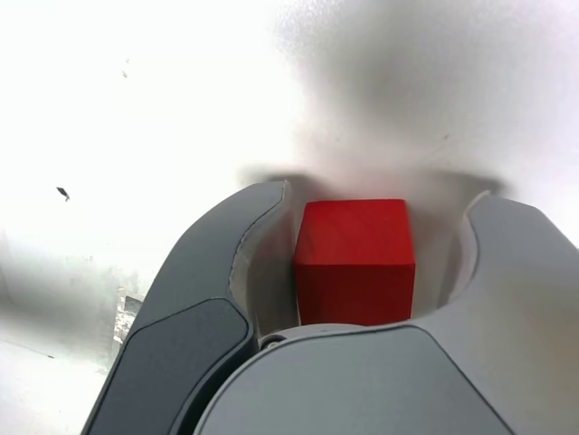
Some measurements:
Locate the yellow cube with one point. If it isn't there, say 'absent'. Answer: absent
